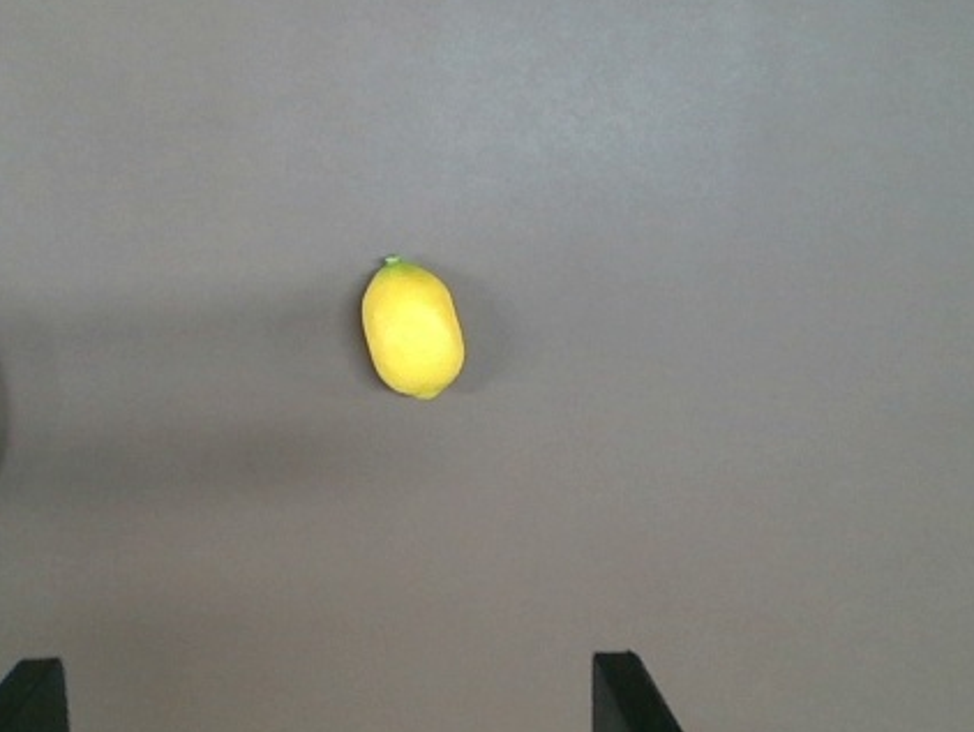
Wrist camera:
Before approaching the lemon, the arm must first move 29 mm to the right and 23 mm up.
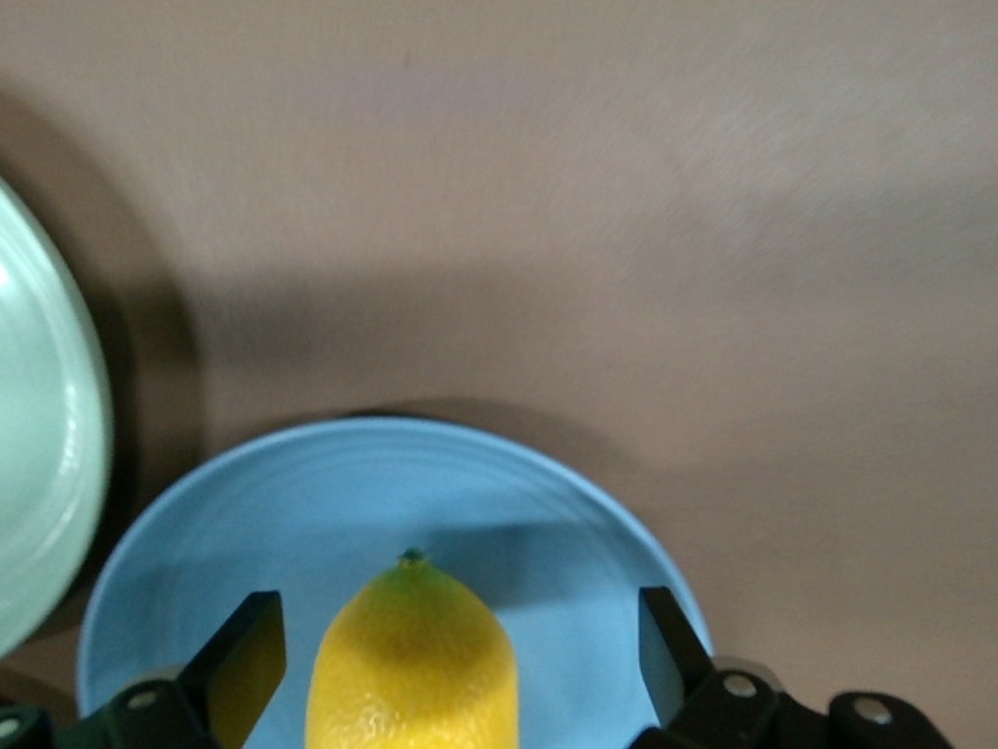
Before approaching the lemon, the arm must first move 12 mm to the left and 11 mm down.
